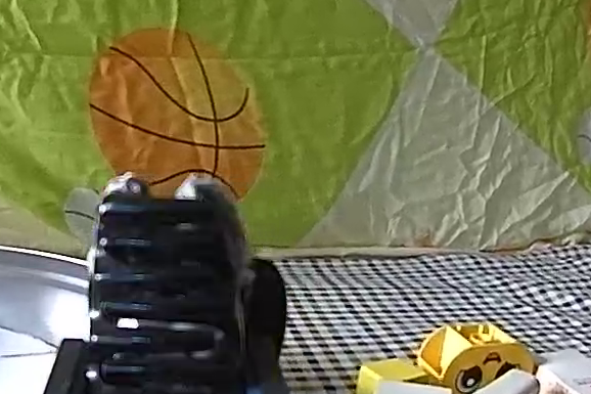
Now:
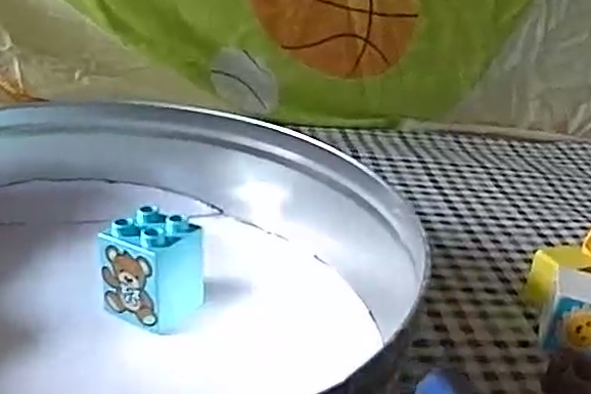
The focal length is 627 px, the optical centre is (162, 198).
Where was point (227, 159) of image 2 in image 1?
[60, 298]
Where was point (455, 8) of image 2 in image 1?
[303, 135]
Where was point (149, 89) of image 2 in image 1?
[7, 229]
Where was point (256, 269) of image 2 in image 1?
out of view
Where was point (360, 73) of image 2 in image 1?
hidden
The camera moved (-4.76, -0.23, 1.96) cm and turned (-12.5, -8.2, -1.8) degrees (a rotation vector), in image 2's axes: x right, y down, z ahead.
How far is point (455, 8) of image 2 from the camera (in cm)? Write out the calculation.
In image 1: (303, 135)
Lens distortion: too large to triangulate
Depth ≈ 48.1 cm
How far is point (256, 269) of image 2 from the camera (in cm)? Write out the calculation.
In image 1: out of view, so can't triangulate
Depth ≈ 30.1 cm
